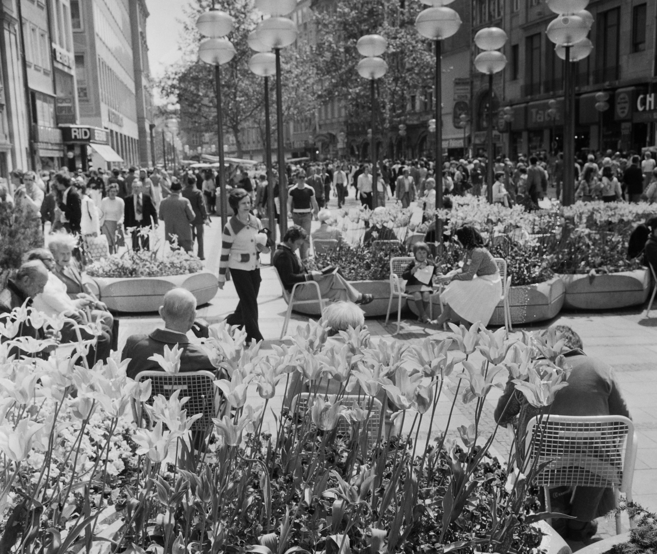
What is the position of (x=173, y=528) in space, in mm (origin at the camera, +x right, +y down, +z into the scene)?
(-415, 674, 2236)

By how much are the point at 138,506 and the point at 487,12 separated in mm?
52868

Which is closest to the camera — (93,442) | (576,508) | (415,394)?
(415,394)

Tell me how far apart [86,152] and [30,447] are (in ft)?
151

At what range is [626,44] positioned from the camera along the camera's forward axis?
118ft

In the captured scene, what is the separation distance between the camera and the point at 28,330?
5715 millimetres

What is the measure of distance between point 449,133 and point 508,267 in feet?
167

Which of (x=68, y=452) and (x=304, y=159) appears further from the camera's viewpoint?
(x=304, y=159)

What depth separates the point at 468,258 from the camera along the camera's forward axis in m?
8.74

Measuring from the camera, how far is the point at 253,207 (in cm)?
2059

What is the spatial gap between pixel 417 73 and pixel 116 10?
37162 mm

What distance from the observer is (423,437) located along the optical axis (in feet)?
18.4

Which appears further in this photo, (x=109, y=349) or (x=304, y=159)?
(x=304, y=159)

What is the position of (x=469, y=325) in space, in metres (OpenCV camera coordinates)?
(1.54, 0.53, 9.11)

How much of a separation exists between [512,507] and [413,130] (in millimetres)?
66135

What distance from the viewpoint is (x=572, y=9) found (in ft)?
40.3

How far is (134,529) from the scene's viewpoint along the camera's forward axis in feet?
7.48

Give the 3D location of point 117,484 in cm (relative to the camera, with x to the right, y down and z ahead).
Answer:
(-72, 71, 287)

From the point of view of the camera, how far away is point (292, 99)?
1866 inches

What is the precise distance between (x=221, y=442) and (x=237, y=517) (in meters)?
0.30

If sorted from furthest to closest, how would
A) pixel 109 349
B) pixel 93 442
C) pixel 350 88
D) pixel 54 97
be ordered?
pixel 350 88 > pixel 54 97 > pixel 109 349 > pixel 93 442

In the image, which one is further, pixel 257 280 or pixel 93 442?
pixel 257 280

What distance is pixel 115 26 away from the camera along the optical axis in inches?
2854
